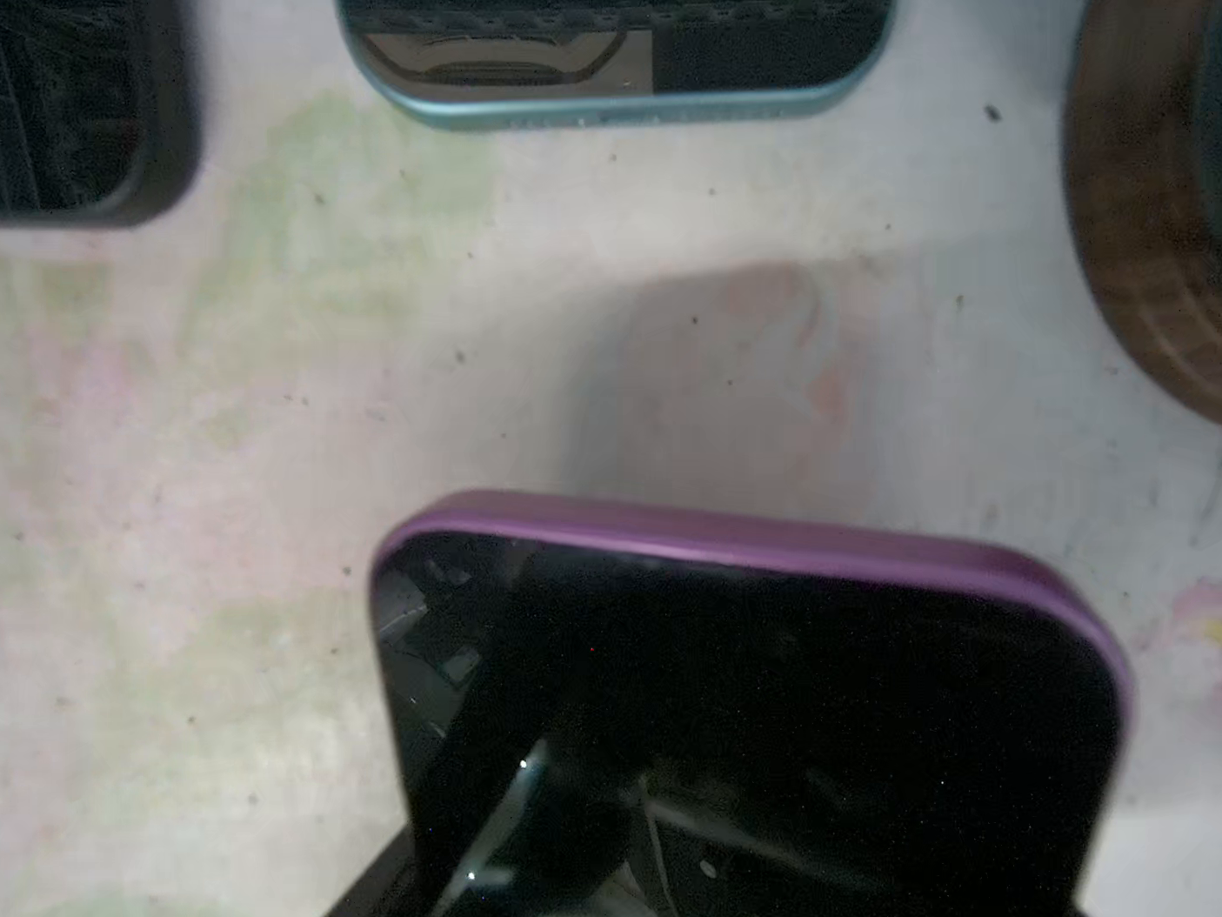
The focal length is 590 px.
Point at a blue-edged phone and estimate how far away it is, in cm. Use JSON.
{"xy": [501, 23], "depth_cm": 7.5}
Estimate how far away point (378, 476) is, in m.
0.089
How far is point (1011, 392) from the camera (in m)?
0.094
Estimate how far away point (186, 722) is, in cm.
9.2
